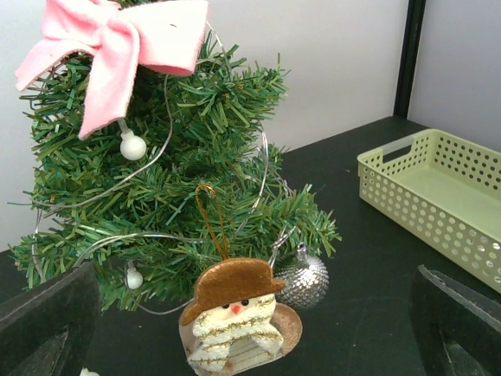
Q1. If the picture loses rows of pixels from its bottom, does the tree located at (x=214, y=113) outlast the santa ornament located at (x=235, y=328)?
A1. yes

Q2. Wiping the photo from its right edge toward its left edge, which gets reached sooner, the santa ornament located at (x=235, y=328) or the pink felt bow located at (x=158, y=35)?
A2. the santa ornament

Q3. Holding the pink felt bow located at (x=158, y=35) still, which way must the gripper be shifted, left or right as the camera sees it, to end up at the pink felt bow located at (x=158, y=35)?
A3. left

Q4. If you slide a sheet of paper up over the printed photo from its bottom edge, which of the pink felt bow located at (x=158, y=35) or the santa ornament located at (x=235, y=328) gets hidden first?
A4. the santa ornament

